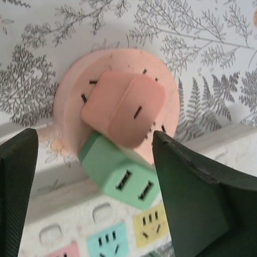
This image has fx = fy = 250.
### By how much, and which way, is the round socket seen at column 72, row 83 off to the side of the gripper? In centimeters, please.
1.5 to the left

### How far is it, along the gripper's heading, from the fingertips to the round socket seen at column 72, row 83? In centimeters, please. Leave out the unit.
4.1

